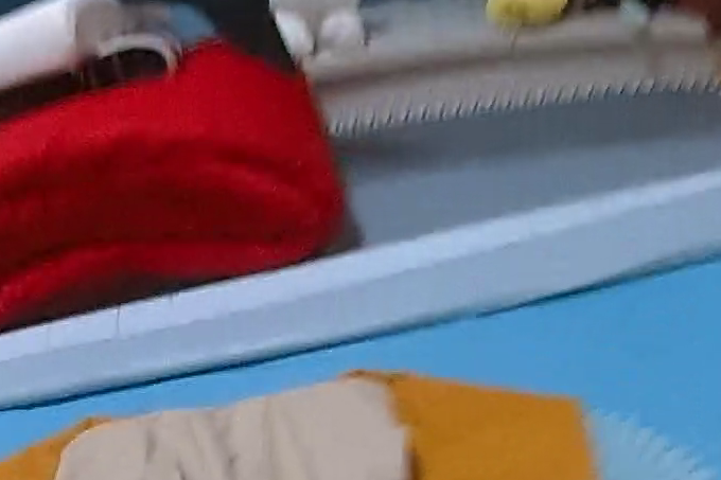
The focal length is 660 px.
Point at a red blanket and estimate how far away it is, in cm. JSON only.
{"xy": [201, 171], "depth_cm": 67.3}
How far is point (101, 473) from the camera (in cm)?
50.5
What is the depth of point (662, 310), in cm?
55.5
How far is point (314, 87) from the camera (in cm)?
113.3
